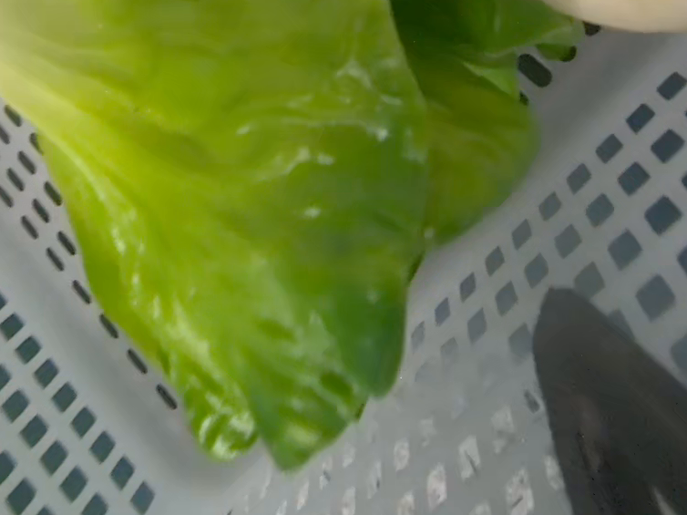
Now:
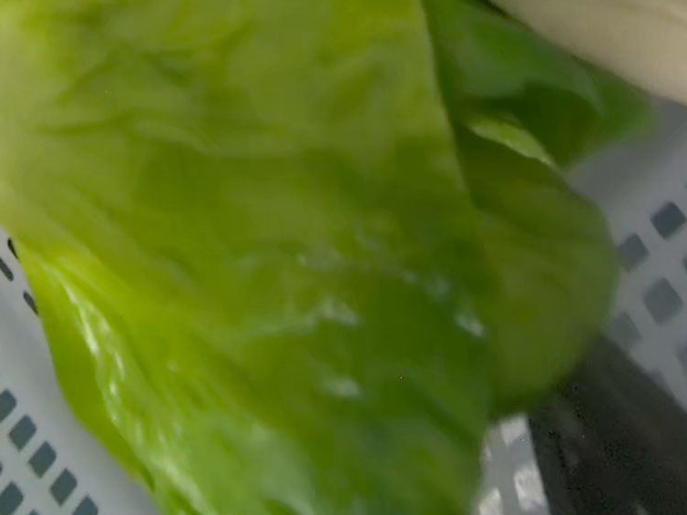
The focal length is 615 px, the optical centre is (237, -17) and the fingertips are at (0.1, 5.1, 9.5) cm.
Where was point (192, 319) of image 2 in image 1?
[202, 185]
